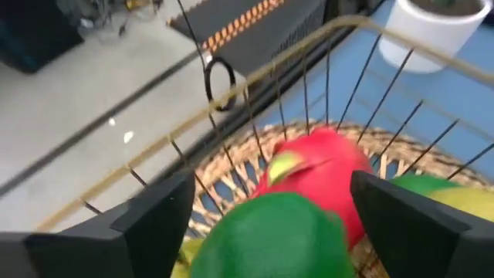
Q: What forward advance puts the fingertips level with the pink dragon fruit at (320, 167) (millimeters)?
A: 50
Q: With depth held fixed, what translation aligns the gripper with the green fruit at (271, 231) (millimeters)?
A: 0 left, then 21 down
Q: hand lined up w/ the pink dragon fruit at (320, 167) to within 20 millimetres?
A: no
